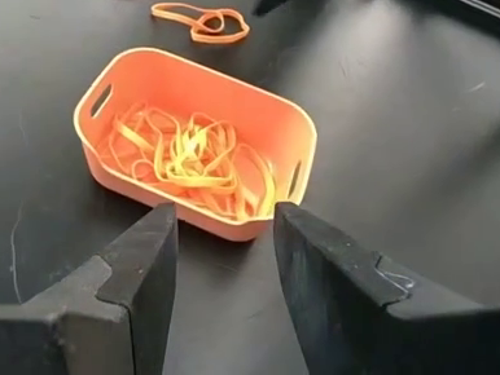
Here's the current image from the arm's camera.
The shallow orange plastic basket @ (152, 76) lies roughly 22.9 centimetres from the fingertips.
